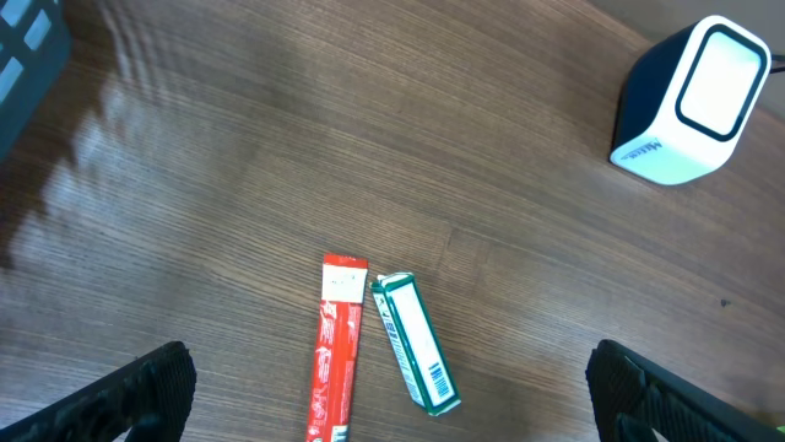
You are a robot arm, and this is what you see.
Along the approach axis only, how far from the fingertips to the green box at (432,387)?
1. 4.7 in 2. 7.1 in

1.

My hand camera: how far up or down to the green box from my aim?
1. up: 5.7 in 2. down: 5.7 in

2.

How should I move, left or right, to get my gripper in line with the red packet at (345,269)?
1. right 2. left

2.

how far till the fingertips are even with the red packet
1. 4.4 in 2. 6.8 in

2.

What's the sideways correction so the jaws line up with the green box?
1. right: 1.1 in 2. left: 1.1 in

1.

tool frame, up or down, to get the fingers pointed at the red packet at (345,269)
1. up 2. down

2.

